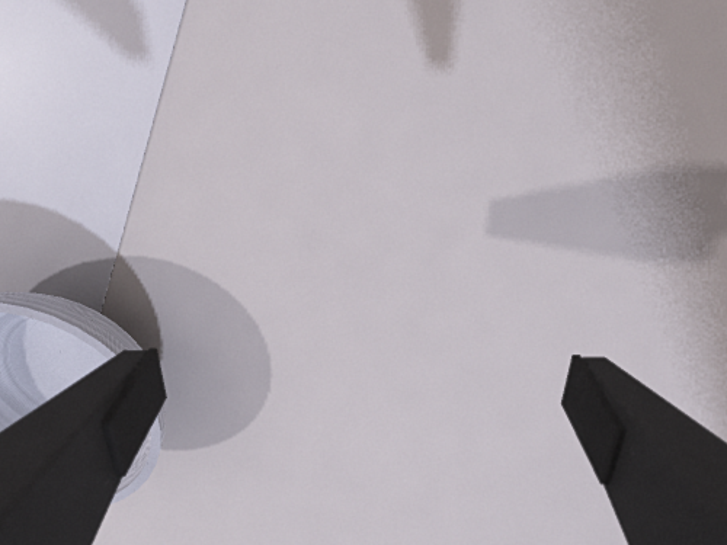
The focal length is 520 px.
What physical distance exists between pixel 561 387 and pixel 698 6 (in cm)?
12.0

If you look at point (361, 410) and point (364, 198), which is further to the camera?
point (361, 410)

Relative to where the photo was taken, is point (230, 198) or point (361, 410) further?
point (361, 410)

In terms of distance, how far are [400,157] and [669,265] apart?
9.0cm

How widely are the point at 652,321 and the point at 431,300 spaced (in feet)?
0.238

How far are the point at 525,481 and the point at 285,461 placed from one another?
94 mm

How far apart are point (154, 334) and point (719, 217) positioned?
18.2cm

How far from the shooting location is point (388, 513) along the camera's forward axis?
213 mm

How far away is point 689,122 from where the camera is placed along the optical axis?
0.142 meters

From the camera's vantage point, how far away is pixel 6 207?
0.159m

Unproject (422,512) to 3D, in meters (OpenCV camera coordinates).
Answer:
(0.024, 0.098, 0.212)

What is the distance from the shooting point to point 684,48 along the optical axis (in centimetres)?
13.4

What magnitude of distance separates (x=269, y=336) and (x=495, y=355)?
0.253ft

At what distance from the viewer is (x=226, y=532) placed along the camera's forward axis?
222mm

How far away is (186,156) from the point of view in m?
0.151

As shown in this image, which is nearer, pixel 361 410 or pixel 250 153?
pixel 250 153

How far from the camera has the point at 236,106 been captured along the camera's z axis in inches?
5.67

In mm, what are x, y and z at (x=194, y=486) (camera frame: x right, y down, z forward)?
(-69, 86, 210)

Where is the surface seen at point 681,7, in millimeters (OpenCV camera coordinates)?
(79, -66, 130)

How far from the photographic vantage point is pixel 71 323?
0.143 m

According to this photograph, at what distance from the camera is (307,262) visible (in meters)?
0.164
